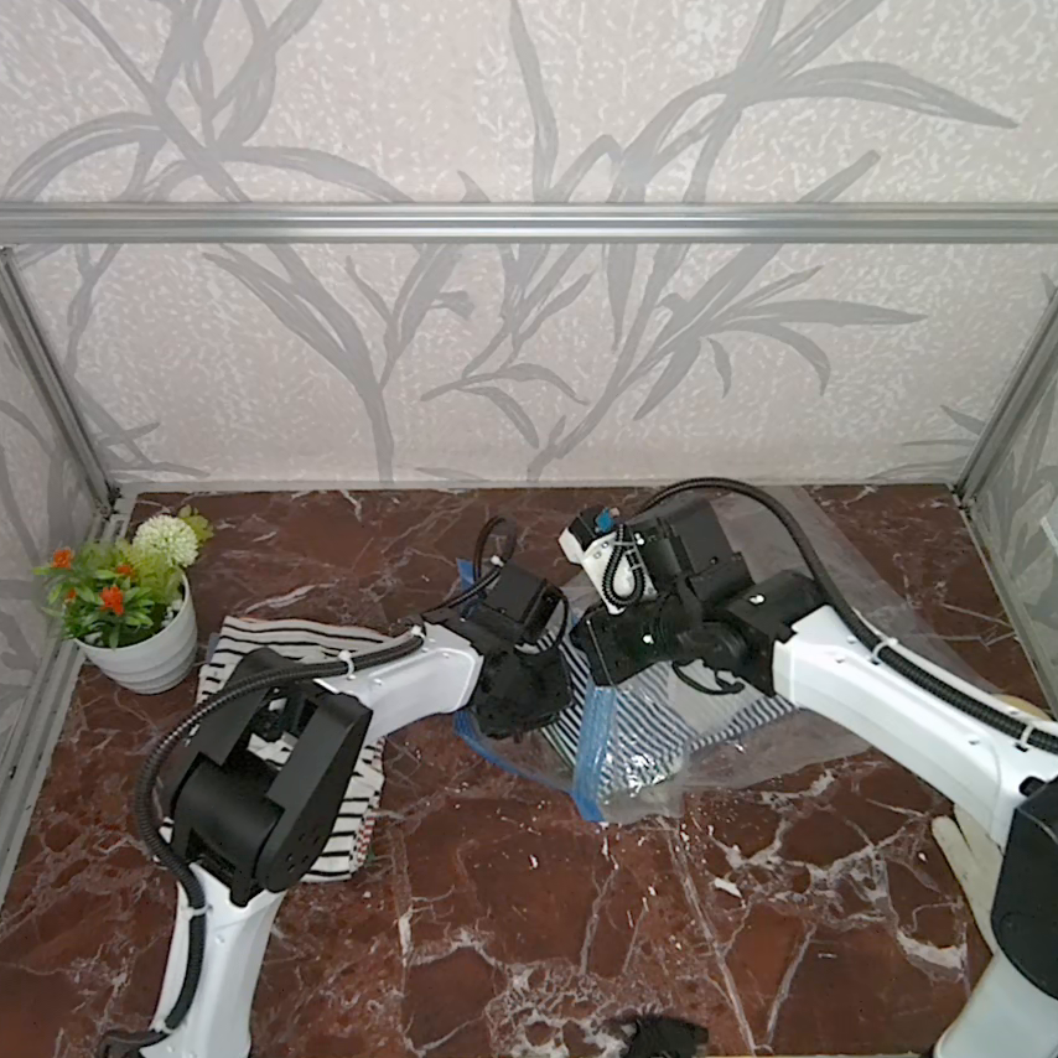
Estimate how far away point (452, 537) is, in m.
1.187
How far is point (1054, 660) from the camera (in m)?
1.110
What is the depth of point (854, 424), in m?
1.210
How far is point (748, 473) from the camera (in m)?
1.270
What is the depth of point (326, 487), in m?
1.239
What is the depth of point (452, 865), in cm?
90.7
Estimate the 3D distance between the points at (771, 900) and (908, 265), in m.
0.710
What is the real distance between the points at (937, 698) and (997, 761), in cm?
5.3
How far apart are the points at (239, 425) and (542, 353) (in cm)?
40.8
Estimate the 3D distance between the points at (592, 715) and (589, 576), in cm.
13.9
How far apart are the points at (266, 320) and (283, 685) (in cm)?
62.1
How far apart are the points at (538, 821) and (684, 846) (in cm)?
14.9
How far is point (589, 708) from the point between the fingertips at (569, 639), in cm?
6.9
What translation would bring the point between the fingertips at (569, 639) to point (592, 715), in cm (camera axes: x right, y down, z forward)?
1.9, 6.7, -3.2
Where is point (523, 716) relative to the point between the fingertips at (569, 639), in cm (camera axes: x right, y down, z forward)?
-4.3, 7.7, 2.4
